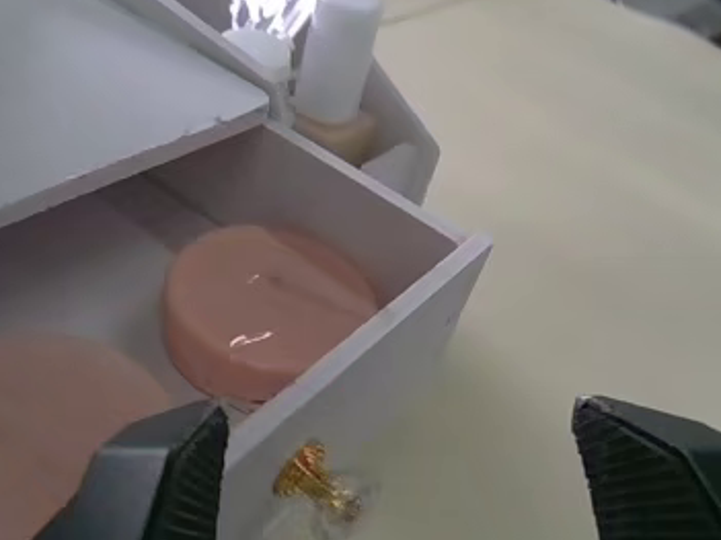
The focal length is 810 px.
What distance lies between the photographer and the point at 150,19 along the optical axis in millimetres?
231

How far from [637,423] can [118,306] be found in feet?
0.479

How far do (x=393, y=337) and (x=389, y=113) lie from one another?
0.171 meters

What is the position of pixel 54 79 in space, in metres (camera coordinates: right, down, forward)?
(-0.073, -0.046, 0.195)

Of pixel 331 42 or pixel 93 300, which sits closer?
pixel 93 300

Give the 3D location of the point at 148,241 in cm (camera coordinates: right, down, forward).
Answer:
(-5.8, -0.8, 22.0)

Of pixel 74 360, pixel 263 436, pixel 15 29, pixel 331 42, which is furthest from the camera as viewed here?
pixel 331 42

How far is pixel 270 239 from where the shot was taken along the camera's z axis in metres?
0.216

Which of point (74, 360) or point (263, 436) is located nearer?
point (263, 436)

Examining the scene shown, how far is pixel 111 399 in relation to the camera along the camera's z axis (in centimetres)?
16.2

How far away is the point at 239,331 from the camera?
0.617 feet

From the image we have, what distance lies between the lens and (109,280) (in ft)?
0.673

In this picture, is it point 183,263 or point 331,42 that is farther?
point 331,42

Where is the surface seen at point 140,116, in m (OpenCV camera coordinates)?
(-0.052, -0.036, 0.193)

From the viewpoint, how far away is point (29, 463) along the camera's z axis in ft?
0.476

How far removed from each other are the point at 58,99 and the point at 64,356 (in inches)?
2.45

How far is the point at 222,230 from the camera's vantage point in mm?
213

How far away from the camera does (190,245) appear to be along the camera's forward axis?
0.205m

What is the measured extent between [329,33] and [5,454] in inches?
7.49

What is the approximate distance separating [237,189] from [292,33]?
7.9 centimetres

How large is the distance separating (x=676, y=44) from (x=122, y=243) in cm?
63.2

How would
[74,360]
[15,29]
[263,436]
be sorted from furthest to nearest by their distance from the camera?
[15,29] > [74,360] > [263,436]

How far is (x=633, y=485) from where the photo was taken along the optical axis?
0.083 meters
